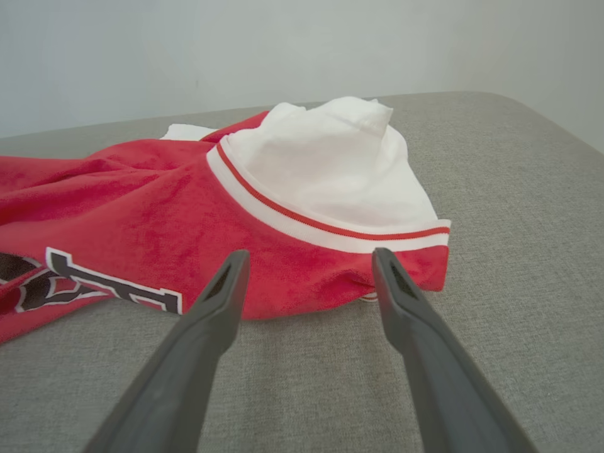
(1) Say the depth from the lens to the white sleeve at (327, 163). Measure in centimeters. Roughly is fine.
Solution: 18
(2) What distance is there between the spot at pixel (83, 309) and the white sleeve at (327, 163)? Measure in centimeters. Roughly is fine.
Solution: 17
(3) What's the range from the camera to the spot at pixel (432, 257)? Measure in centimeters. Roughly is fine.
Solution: 15
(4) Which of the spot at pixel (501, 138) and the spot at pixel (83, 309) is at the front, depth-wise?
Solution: spot at pixel (83, 309)
